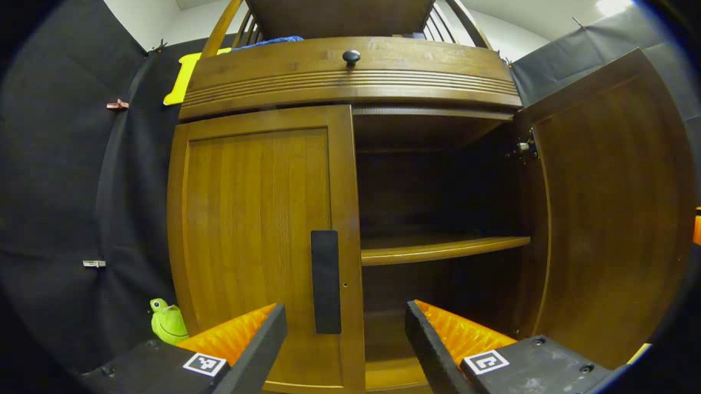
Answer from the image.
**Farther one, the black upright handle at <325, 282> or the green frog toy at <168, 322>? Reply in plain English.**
That would be the green frog toy.

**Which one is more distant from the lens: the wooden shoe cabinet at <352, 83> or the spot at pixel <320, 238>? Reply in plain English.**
That would be the wooden shoe cabinet at <352, 83>.

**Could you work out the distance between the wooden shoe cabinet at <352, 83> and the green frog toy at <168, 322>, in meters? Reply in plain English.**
Looks like 0.621 m.

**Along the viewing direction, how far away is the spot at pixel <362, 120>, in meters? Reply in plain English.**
It's about 0.365 m away.

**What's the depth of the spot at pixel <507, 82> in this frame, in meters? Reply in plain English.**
The spot at pixel <507, 82> sits about 0.324 m away.

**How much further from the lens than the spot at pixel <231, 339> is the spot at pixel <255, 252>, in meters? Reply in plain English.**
It's 0.204 m deeper.

